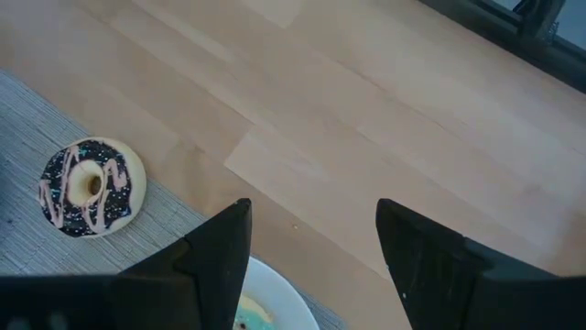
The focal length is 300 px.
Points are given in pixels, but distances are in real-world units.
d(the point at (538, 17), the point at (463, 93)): 9.1 cm
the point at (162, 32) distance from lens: 30.1 cm
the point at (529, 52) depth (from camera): 28.6 cm
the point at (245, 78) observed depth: 29.2 cm
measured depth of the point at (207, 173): 27.2 cm
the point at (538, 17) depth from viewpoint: 27.2 cm
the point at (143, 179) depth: 25.1 cm
